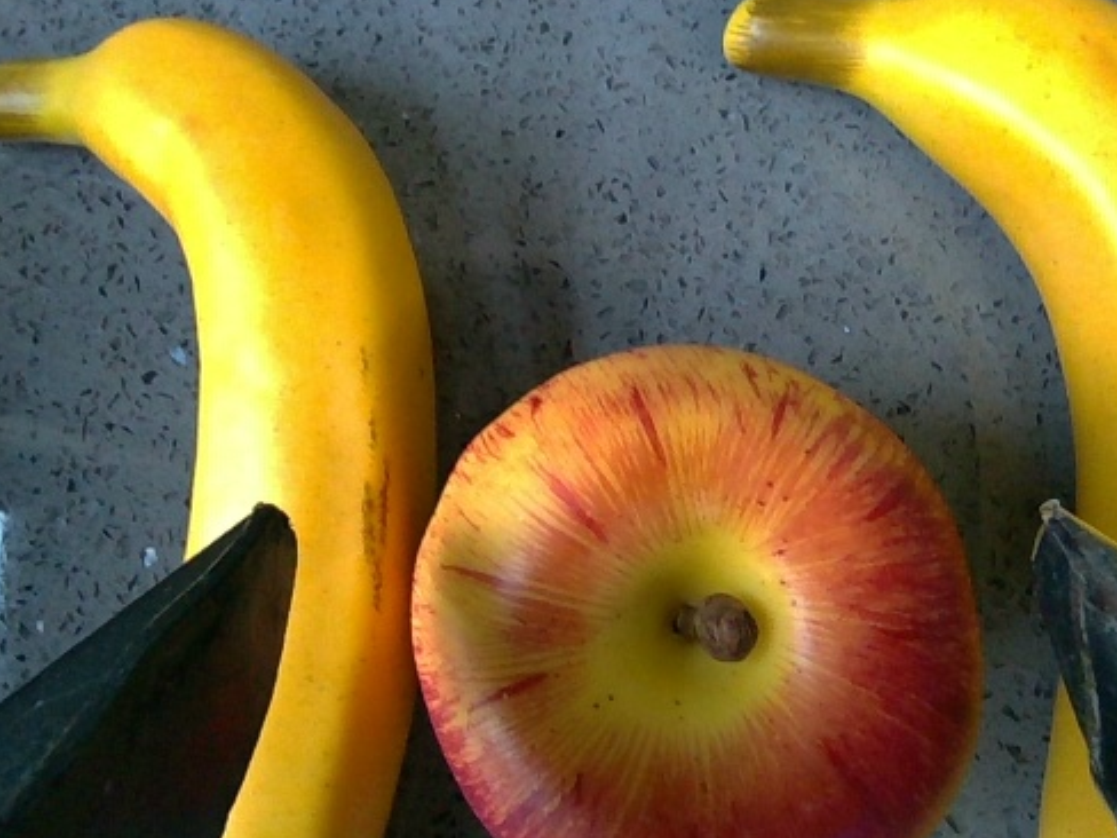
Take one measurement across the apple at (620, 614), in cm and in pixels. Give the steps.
Actual span ≈ 6.7 cm
Endpoints: (413, 614), (976, 614)
Span in pixels = 976 − 413 = 563 px
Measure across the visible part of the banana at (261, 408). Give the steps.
Actual span ≈ 14.2 cm
Endpoints: (134, 23), (390, 799)
Span in pixels = √((390 − 134)² + (799 − 23)²) = 817 px
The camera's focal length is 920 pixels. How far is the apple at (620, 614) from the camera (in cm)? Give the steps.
Distance = focal length × actual span ÷ span in pixels = 920 × 6.7 ÷ 563 = 10.9 cm
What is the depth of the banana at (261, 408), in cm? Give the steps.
Distance = focal length × actual span ÷ span in pixels = 920 × 14.2 ÷ 817 = 16.0 cm
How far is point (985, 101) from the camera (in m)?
0.160
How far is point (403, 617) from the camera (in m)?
0.136
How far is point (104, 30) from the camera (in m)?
0.202
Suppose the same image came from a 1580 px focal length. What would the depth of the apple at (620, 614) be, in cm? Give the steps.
Distance = focal length × actual span ÷ span in pixels = 1580 × 6.7 ÷ 563 = 18.8 cm
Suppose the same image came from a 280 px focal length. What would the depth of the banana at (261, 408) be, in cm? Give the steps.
Distance = focal length × actual span ÷ span in pixels = 280 × 14.2 ÷ 817 = 4.9 cm
